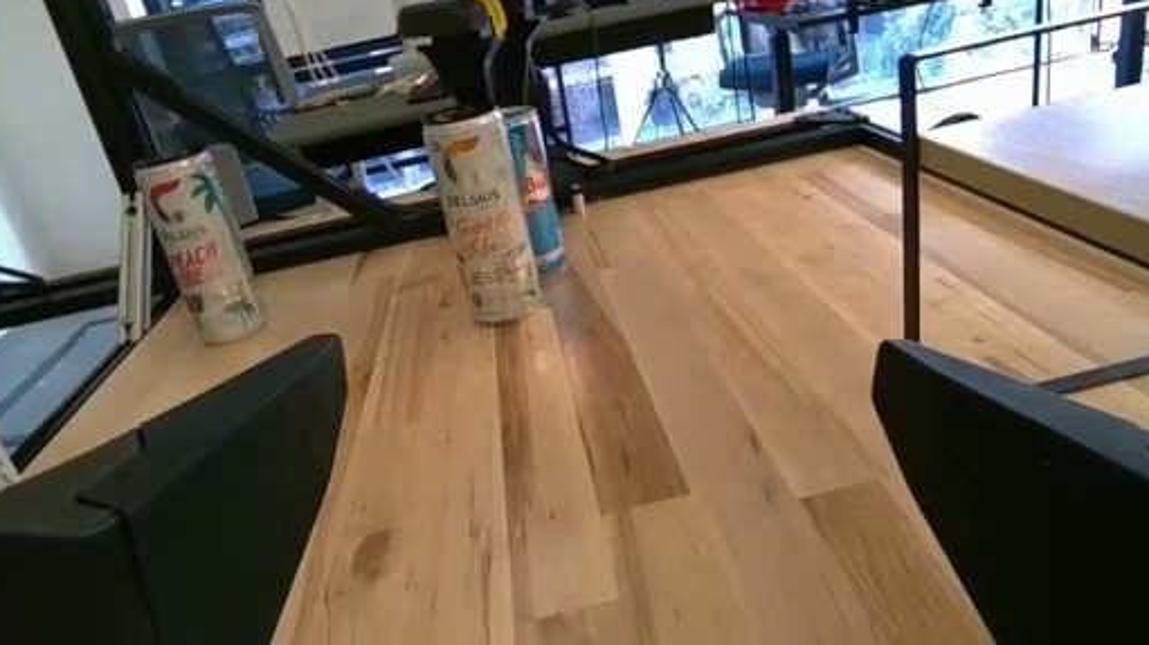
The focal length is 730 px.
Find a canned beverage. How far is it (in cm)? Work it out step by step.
Location: (178, 183)
Edge pixels: (170, 160), (239, 339)
Apparent size = sqrt((239 - 170)^2 + (339 - 160)^2) = 192 px
Real size ≈ 15.5 cm
Distance from the camera = focal length * real size / apparent size = 730 * 15.5 / 192 = 58.9 cm
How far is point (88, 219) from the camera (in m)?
3.206
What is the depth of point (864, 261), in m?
0.529
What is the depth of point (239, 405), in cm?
7.9
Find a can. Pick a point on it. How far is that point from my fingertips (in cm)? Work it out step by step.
Where the fingertips would meet: at (631, 364), depth ≈ 10.9 cm
Can: at (525, 126), depth ≈ 55.6 cm
Ahead = object depth - fingertip depth = 55.6 - 10.9 = 44.7 cm
Right of the fingertips ≈ -3.8 cm
Down from the fingertips ≈ -10.5 cm
Total distance = sqrt(ahead^2 + right^2 + down^2) = sqrt(44.7^2 + (-3.8)^2 + (-10.5)^2) = 46.1 cm
